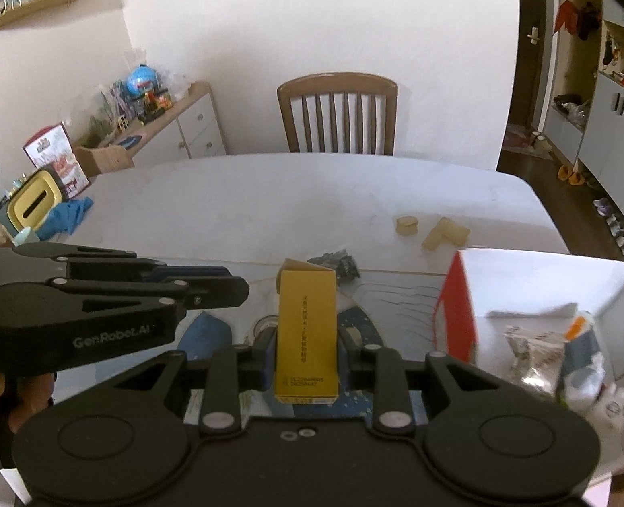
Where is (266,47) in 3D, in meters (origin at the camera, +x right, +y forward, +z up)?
(-0.174, 0.963, 0.809)

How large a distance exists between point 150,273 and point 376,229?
33.5 cm

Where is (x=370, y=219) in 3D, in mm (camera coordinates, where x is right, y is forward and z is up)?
(87, 440, 50)

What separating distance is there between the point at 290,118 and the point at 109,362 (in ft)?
3.42

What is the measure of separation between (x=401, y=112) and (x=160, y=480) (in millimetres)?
1293

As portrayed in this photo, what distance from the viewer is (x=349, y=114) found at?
1.11 m

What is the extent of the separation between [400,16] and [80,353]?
1.22m

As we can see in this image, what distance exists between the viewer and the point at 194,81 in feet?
3.57

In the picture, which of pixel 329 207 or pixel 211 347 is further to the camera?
pixel 329 207

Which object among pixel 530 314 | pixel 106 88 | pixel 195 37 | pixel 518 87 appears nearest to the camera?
pixel 530 314

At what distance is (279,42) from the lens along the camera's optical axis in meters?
0.94

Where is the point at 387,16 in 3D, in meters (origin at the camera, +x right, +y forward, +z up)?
(0.276, 0.812, 0.863)

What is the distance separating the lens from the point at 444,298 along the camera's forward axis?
0.27 m

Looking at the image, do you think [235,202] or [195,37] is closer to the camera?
[235,202]

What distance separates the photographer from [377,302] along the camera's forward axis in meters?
0.34

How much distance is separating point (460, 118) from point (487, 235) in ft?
3.06

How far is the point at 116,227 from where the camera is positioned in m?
0.52

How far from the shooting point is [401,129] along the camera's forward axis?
1154 mm

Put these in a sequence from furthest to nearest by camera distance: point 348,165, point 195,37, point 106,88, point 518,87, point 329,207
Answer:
1. point 518,87
2. point 195,37
3. point 106,88
4. point 348,165
5. point 329,207

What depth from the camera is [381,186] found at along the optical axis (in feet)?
1.62

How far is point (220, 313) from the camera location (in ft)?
1.17

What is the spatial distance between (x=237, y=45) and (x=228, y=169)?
764mm

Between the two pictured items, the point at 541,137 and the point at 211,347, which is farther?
the point at 541,137
